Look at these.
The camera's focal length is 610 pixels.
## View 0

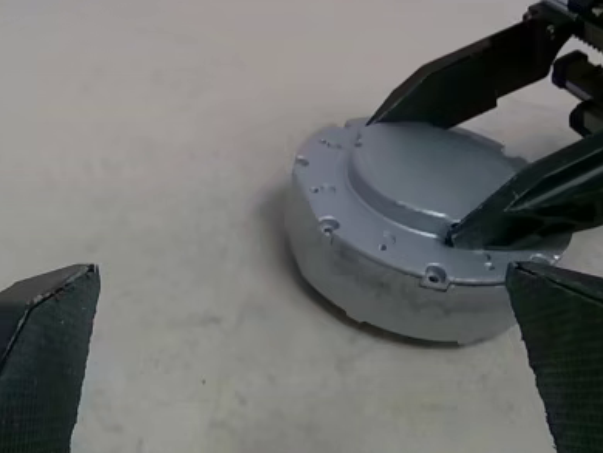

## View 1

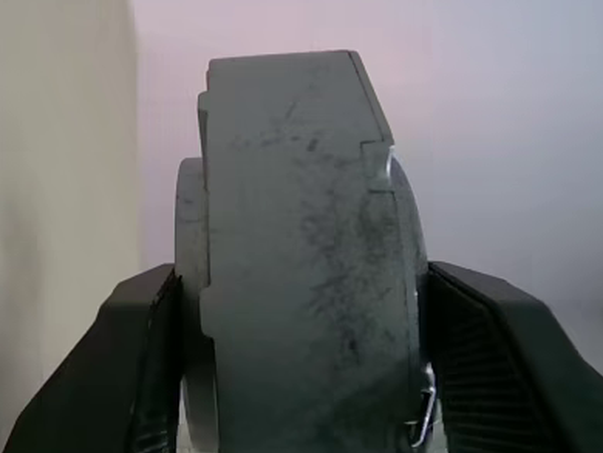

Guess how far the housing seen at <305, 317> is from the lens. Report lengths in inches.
3.3
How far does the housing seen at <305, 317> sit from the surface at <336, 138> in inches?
1.2
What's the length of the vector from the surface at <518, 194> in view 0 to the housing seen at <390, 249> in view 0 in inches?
1.5
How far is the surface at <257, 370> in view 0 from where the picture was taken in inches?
7.2
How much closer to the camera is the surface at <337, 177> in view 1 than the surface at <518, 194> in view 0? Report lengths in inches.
3.0
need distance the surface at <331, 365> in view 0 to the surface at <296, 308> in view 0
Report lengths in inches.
1.0
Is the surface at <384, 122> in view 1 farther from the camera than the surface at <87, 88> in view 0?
no
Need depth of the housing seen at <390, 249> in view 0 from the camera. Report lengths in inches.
7.0
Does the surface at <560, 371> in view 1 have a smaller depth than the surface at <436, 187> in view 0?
yes
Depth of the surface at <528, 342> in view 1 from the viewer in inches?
2.9
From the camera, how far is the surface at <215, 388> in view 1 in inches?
3.3
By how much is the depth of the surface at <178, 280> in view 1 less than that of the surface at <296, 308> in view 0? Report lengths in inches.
4.3
